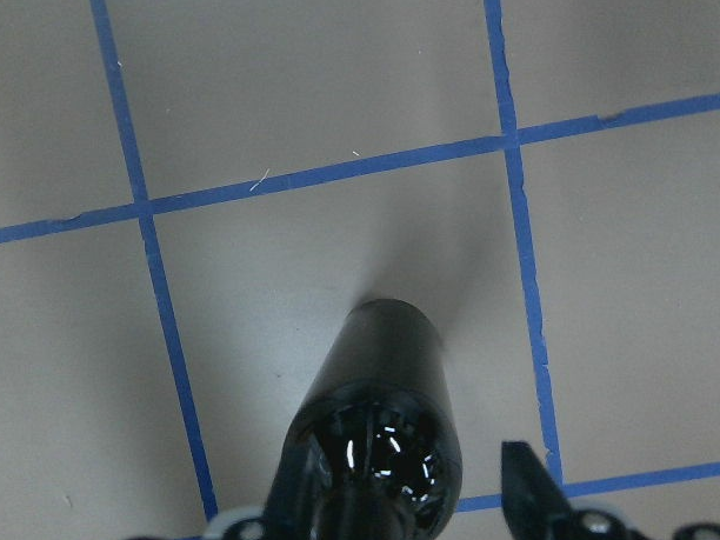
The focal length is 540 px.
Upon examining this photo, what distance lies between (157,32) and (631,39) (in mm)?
293

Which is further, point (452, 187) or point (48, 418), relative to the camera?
point (48, 418)

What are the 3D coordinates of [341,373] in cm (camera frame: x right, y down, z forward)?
(-0.7, 4.1, 21.5)

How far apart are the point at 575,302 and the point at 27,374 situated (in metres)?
0.378

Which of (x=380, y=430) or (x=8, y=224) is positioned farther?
(x=8, y=224)

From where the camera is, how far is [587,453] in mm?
365

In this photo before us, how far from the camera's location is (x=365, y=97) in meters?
0.341

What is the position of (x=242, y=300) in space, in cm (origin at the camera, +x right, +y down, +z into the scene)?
(-7.8, 2.0, 36.5)

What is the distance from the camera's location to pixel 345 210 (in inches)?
13.85

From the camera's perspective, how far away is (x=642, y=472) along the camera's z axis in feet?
1.194

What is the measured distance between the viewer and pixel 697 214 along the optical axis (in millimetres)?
337

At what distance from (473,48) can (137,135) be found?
8.69 inches

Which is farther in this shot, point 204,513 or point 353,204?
point 204,513

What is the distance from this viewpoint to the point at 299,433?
201 mm

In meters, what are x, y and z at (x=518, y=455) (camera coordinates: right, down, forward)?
(0.042, 0.050, 0.144)

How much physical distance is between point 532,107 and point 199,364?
27.5 cm

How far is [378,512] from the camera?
0.152m

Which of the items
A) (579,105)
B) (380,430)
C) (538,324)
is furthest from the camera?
(538,324)

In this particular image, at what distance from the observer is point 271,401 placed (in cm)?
37.5

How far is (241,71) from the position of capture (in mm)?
344

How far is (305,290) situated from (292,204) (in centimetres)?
5.7

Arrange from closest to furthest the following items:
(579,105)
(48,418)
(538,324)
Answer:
(579,105) → (538,324) → (48,418)

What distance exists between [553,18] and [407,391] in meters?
0.256
